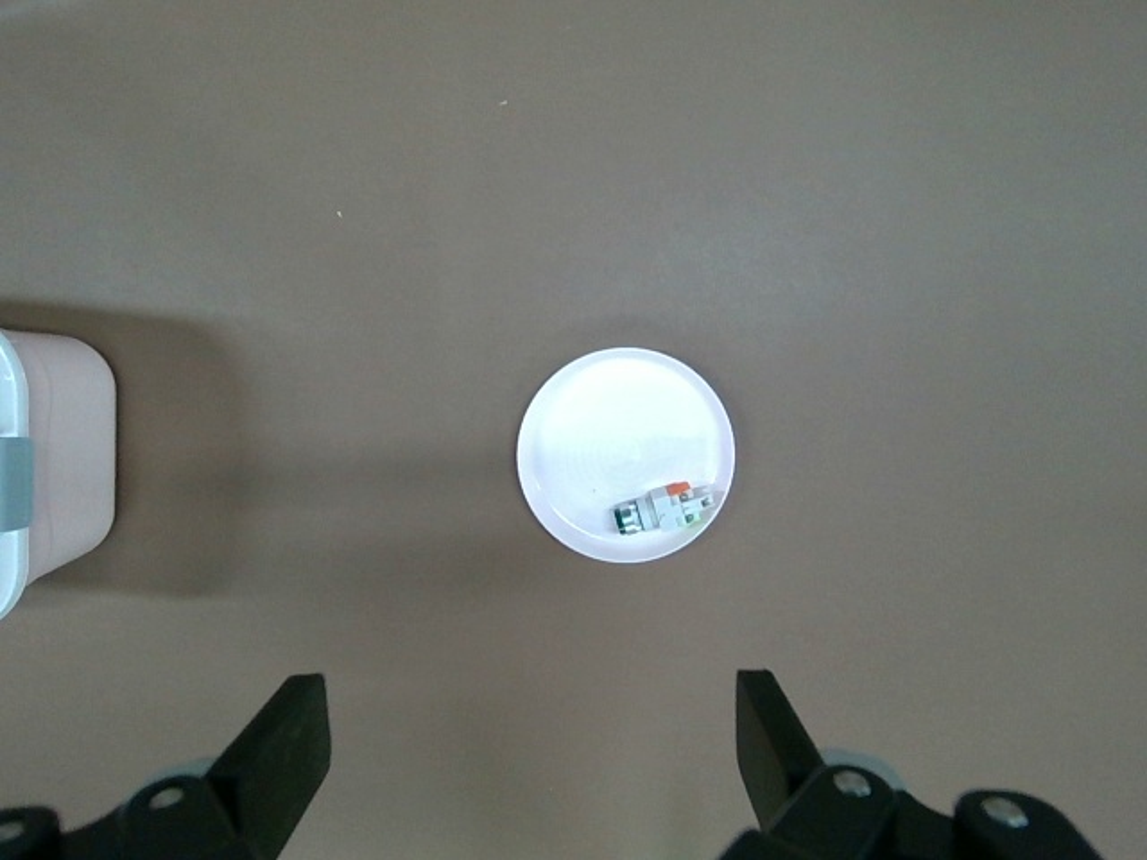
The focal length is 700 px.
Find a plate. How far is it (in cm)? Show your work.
Pixel: (622, 425)
Edges: (517, 455), (733, 455)
Size in pixels = 733 - 517 = 216 px
Physical size ≈ 18.6 cm
Distance from the camera = focal length * physical size / size in pixels = 700 * 18.6 / 216 = 60.3 cm
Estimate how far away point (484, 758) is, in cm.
63.9
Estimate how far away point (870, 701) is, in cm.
62.2
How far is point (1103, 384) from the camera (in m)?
0.585
